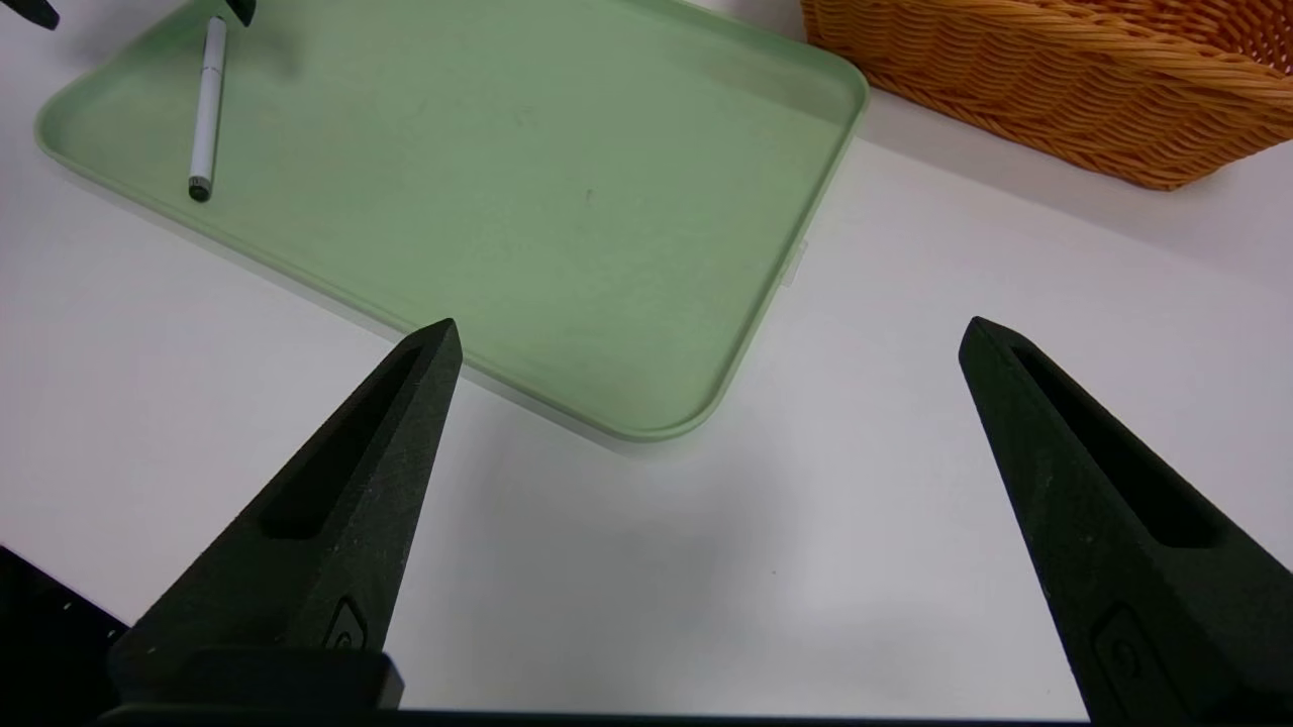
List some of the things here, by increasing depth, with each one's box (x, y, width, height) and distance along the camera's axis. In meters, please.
- brown wicker basket: [801, 0, 492, 190]; 0.297 m
- green tray: [36, 0, 832, 440]; 0.335 m
- white marker: [188, 16, 38, 186]; 0.339 m

